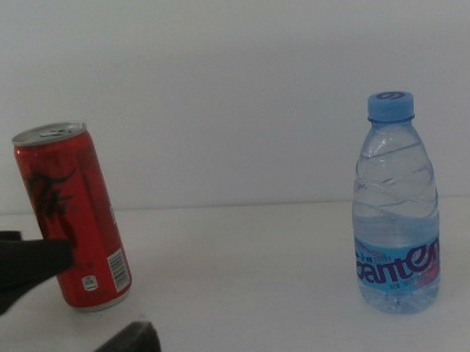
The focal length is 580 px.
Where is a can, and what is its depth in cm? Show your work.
Position in the image: (73, 218)
Edge pixels: (47, 125), (100, 307)
Size in the image = √((100 − 47)² + (307 − 125)²) = 190 px
True size ≈ 15.3 cm
Depth = focal length × true size / size in the image = 580 × 15.3 / 190 = 46.7 cm
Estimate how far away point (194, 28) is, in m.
0.591
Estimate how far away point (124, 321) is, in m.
0.468
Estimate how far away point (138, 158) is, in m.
0.668
